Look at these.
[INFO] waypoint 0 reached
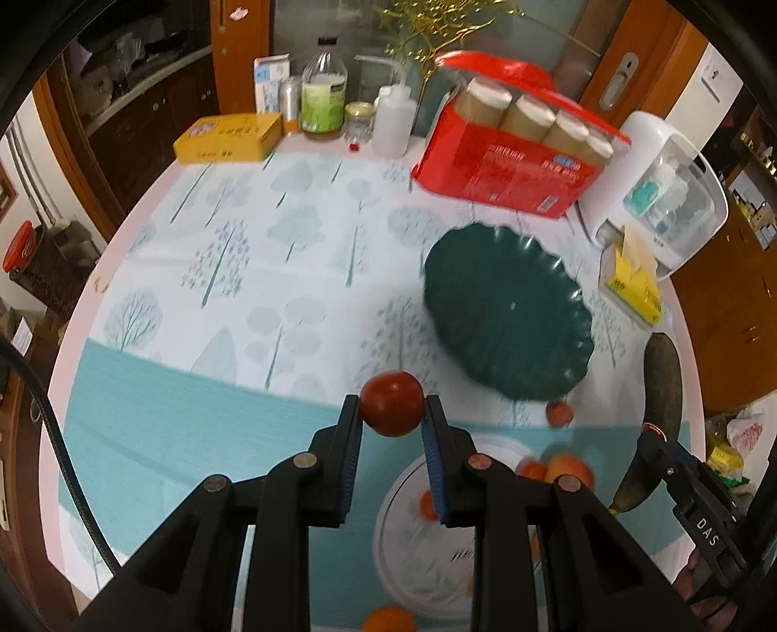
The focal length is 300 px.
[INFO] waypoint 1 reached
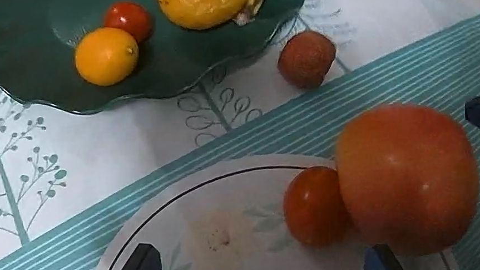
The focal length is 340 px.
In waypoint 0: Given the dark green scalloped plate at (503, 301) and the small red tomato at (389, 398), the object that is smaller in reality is the small red tomato.
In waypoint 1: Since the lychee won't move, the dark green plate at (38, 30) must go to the right in the image to meet it.
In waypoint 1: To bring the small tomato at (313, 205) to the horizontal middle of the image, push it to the left.
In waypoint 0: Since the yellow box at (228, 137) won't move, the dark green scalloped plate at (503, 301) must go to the left in the image to meet it.
